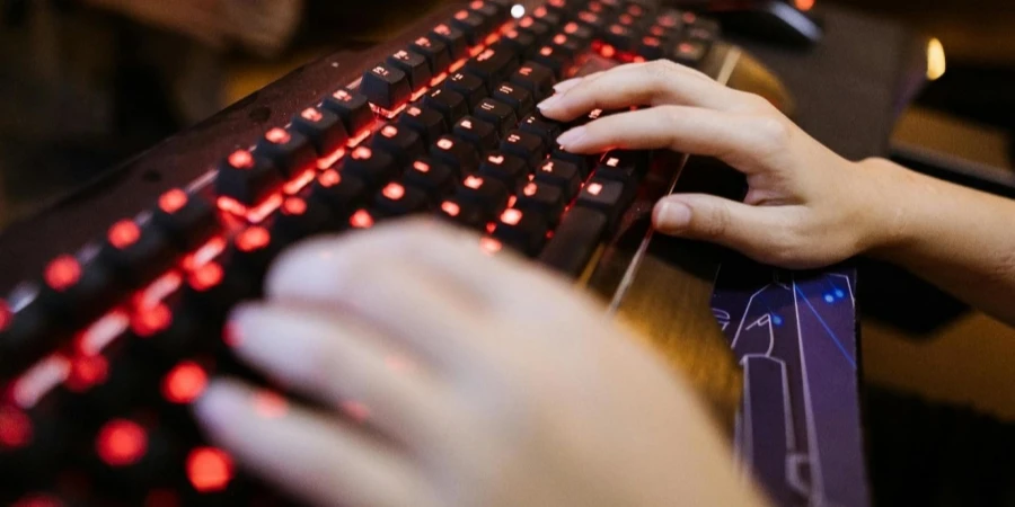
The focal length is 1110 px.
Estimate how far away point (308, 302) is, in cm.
26.0
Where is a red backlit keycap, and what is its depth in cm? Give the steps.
Location: (247, 178)
Opposite edges: (215, 177), (281, 179)
Span in pixels = sqrt((281 - 215)^2 + (179 - 177)^2) = 66 px
True span: about 1.8 cm
Distance = focal length * true span / span in pixels = 1110 * 1.8 / 66 = 30.3 cm
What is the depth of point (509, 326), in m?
0.254
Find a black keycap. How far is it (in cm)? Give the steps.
Location: (137, 252)
Opposite edges: (103, 243), (173, 263)
Span in pixels = sqrt((173 - 103)^2 + (263 - 243)^2) = 73 px
True span: about 1.8 cm
Distance = focal length * true span / span in pixels = 1110 * 1.8 / 73 = 27.4 cm
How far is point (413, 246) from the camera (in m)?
0.264
